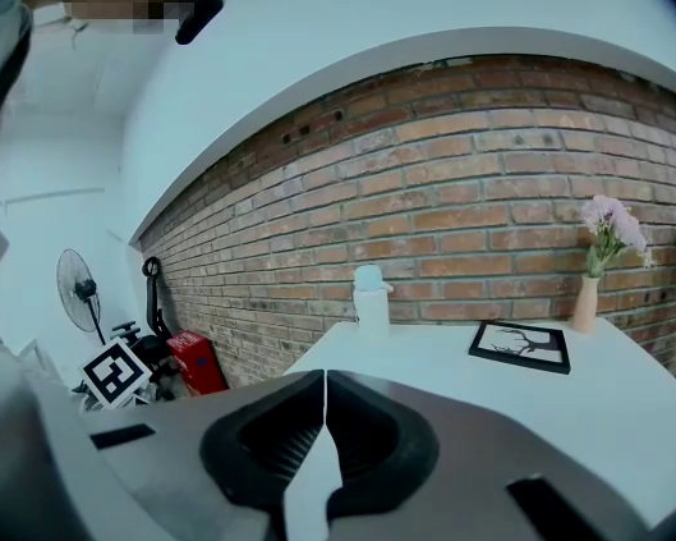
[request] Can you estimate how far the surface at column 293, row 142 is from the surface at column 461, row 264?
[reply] They're about 0.611 m apart.
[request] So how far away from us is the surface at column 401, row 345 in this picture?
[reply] Estimated at 0.427 m.
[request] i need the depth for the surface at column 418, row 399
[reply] Roughly 0.076 m from the viewpoint.
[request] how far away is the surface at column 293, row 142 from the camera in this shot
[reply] I'd estimate 0.548 m.
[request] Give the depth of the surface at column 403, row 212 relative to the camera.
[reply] It's about 0.463 m away.
